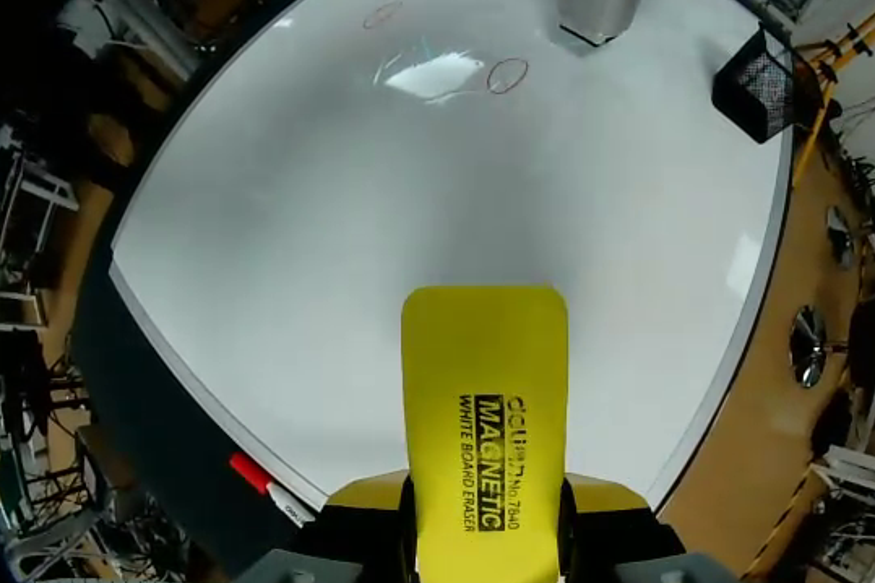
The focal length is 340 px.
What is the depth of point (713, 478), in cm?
22.0
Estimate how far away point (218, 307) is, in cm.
20.3
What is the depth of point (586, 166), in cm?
21.8
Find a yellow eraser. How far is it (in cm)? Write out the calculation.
Position in the image: (484, 346)
Endpoints: (408, 442), (564, 442)
Apparent span = 564 - 408 = 156 px
Actual span ~ 4.3 cm
Depth = focal length * actual span / apparent span = 340 * 4.3 / 156 = 9.4 cm
